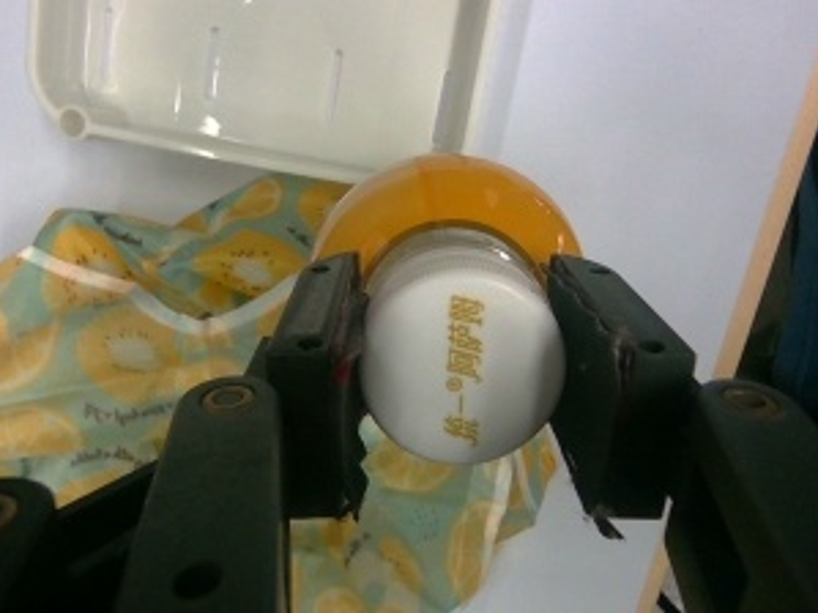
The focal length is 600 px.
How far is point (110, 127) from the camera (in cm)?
27.7
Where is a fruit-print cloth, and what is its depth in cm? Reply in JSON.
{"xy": [124, 313], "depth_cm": 24.9}
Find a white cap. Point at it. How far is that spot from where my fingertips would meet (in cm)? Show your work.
Where the fingertips would meet: at (450, 324), depth ≈ 11.4 cm
White cap: at (460, 376), depth ≈ 8.9 cm
Forward = object depth - fingertip depth = 8.9 - 11.4 = -2.5 cm
Right of the fingertips ≈ 0.0 cm
Down from the fingertips ≈ 0.6 cm
Distance = sqrt(forward^2 + right^2 + down^2) = sqrt((-2.5)^2 + 0.0^2 + 0.6^2) = 2.6 cm
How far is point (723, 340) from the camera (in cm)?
31.9
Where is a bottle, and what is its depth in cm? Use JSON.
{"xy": [452, 228], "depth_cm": 11.8}
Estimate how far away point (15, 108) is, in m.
0.312
